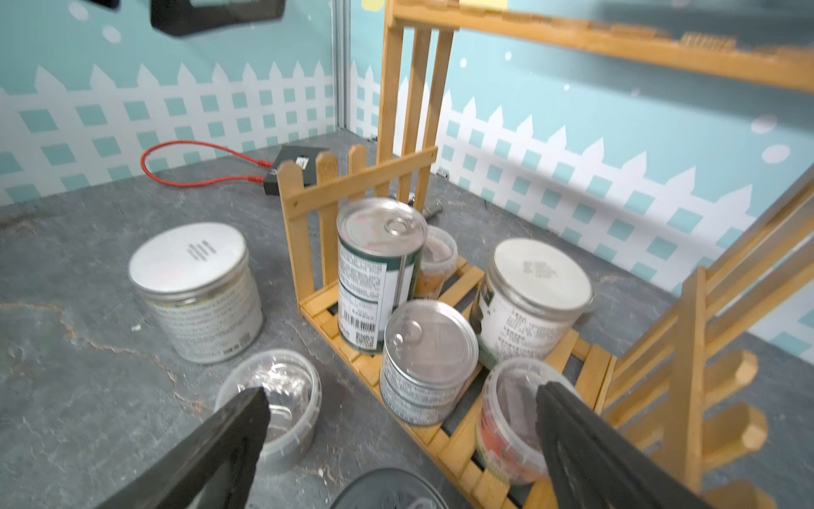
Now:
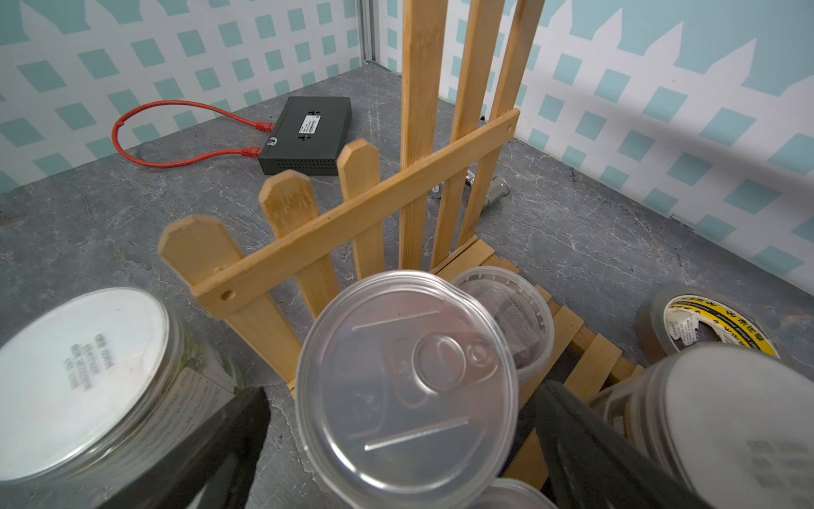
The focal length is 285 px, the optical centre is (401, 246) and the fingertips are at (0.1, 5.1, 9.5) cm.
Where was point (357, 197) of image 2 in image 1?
[356, 173]
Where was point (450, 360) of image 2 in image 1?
[401, 225]
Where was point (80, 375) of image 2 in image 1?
[198, 255]
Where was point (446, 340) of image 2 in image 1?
[399, 220]
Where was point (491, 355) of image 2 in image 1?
[418, 224]
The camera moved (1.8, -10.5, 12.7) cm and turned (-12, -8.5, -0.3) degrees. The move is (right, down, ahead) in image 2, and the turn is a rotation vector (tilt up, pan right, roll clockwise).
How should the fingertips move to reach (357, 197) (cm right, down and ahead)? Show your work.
Same point in image 1: (356, 173)
Lens distortion: small
Corrected for the turn = (356, 173) rotated by (12, 8.5, 0.3) degrees = (397, 106)
Parallax in y = 106 - 197 = -91 px
Pixels from centre = 106 - 246 = -140 px
Depth = (focal length * move down - pixels from centre * move ahead) / parallax = (285 * (-10.5) - (-140) * 12.7) / (-91) = (-2992.5 - (-1778)) / (-91) = -1214.5 / (-91) = 13.3 cm
Right of the camera: about -2.0 cm
Down from the camera: about -2.1 cm
Offset = (right, down, depth) - fingertips = (-2.0, -2.1, 13.3) - (0.1, 5.1, 9.5) = (-2.1, -7.2, 3.8) cm
Between the fingers? no
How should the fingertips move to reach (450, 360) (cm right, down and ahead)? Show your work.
Same point in image 1: (401, 225)
Lens distortion: small
Corrected for the turn = (401, 225) rotated by (12, 8.5, 0.3) degrees = (445, 163)
Parallax in y = 163 - 360 = -197 px
Pixels from centre = 163 - 246 = -83 px
Depth = (focal length * move down - pixels from centre * move ahead) / parallax = (285 * (-10.5) - (-83) * 12.7) / (-197) = (-2992.5 - (-1054.1)) / (-197) = -1938.4 / (-197) = 9.8 cm
Right of the camera: about 1.7 cm
Down from the camera: about 3.7 cm
Offset = (right, down, depth) - fingertips = (1.7, 3.7, 9.8) - (0.1, 5.1, 9.5) = (1.6, -1.4, 0.3) cm
Between the fingers? maybe
